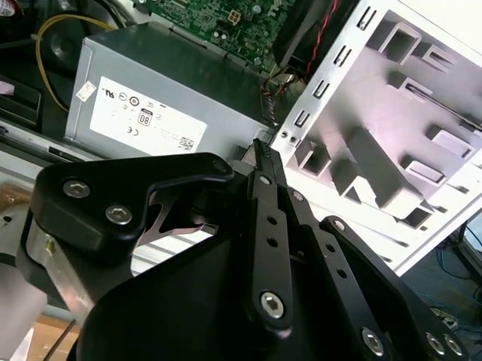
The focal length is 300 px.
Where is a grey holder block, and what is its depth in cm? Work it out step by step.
Position in the image: (395, 40)
Edge pixels: (385, 56), (405, 24)
Apparent span = sqrt((405 - 385)^2 + (56 - 24)^2) = 38 px
True span: about 3.8 cm
Depth = focal length * true span / apparent span = 300 * 3.8 / 38 = 30.0 cm
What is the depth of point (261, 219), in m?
0.094
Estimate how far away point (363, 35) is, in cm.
16.6
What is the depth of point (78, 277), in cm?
6.9
